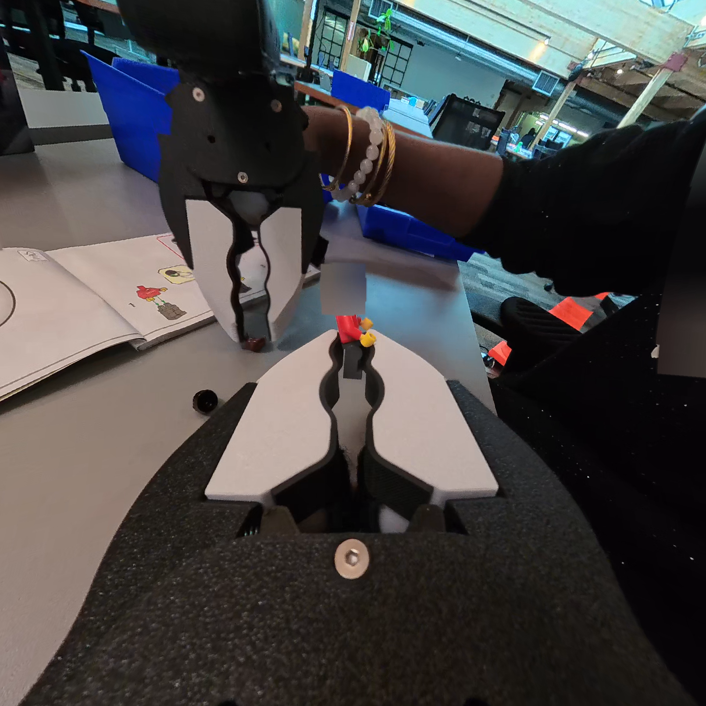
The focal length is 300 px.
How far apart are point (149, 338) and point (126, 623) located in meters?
0.190

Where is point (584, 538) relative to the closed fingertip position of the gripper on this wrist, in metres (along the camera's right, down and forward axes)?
(0.044, 0.043, -0.089)

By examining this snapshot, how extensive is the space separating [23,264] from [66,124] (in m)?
0.384

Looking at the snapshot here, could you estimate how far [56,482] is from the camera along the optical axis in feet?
0.432

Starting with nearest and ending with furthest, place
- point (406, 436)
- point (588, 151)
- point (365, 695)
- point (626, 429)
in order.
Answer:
point (365, 695), point (406, 436), point (626, 429), point (588, 151)

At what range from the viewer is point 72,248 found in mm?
238

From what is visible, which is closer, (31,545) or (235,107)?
(31,545)

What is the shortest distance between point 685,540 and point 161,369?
34.1 cm

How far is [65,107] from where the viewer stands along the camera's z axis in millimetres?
467

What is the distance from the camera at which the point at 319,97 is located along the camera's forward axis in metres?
1.486

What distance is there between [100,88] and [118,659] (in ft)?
1.699

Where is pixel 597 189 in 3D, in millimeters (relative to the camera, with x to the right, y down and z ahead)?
(222, -149, 269)

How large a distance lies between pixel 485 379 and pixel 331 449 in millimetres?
249

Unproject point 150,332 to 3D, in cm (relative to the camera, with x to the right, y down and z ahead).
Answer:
(-13.7, -1.4, 20.0)

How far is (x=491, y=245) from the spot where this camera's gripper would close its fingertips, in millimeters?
285

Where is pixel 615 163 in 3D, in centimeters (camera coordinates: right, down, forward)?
(22.8, -16.5, 25.7)

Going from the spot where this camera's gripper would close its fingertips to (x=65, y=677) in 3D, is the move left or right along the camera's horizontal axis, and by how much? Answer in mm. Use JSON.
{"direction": "left", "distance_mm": 40}

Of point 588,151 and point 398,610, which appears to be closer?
point 398,610

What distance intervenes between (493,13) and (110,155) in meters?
7.610

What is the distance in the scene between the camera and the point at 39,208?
0.876 ft

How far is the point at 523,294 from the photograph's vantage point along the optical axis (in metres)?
2.485

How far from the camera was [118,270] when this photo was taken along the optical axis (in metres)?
0.235

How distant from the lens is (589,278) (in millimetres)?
312

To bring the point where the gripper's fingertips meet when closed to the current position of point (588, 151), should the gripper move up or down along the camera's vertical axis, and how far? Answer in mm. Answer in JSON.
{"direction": "up", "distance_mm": 178}

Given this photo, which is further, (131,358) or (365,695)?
(131,358)

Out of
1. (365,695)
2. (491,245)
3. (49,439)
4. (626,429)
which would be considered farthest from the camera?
(491,245)

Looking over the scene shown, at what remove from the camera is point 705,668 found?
0.158m
